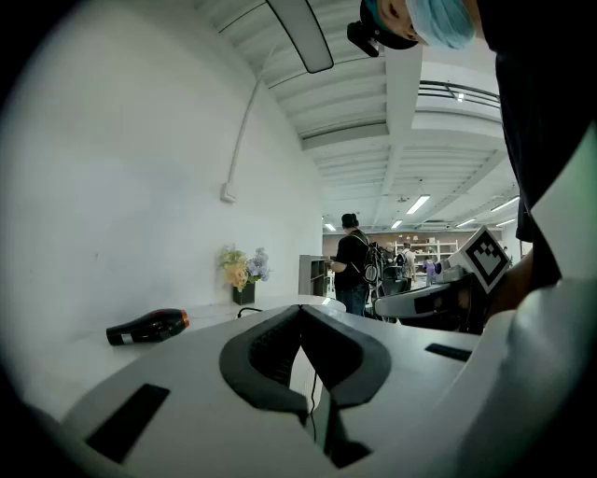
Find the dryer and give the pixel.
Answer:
(147,328)

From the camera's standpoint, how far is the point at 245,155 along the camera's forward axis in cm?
84.0

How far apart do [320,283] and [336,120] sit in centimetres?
226.0

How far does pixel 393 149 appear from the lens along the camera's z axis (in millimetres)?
1532

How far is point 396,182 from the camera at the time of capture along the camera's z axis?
245.1cm

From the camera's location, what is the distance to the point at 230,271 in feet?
1.906

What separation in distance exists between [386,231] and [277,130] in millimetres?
4378

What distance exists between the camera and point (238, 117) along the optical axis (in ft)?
2.414

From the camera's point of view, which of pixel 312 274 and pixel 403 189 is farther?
pixel 403 189

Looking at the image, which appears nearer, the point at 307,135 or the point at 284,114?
the point at 284,114

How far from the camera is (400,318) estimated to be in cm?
14.0

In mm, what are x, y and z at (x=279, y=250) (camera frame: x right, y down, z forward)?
(-169, 107, 1223)

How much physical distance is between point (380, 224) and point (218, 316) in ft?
15.987

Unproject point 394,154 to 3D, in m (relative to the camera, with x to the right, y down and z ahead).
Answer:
(1.348, -1.188, 1.594)

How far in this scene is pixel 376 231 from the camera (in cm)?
429.6

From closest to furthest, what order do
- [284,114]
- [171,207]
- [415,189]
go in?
[171,207] < [284,114] < [415,189]

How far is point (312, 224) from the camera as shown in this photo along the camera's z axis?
6.694 ft

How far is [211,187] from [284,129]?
3.875 ft
